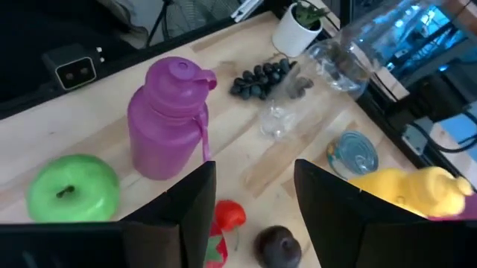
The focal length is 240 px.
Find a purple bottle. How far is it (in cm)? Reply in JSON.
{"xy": [168, 114], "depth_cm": 18.4}
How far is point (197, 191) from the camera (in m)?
0.08
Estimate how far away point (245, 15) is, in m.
0.50
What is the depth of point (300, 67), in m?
0.30
